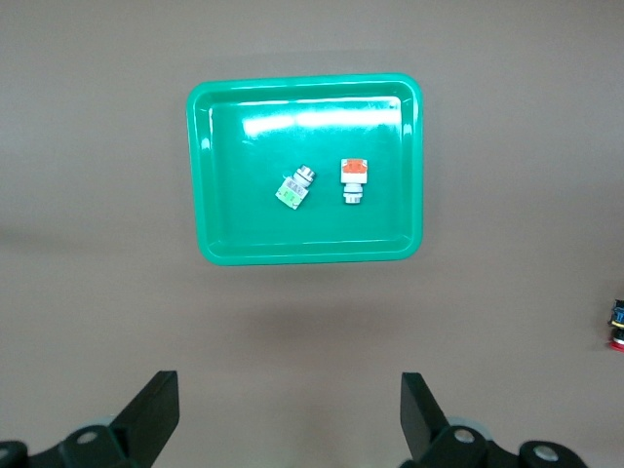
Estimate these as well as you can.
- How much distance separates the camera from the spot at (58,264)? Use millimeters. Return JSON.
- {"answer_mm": 599}
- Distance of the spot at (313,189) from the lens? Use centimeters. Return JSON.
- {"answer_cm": 57.1}
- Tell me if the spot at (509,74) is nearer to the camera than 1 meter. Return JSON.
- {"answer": true}
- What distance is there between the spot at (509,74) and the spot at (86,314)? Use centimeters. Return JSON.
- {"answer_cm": 74.8}
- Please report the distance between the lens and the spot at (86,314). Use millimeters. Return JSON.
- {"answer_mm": 611}
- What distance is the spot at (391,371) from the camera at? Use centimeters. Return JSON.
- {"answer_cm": 61.3}
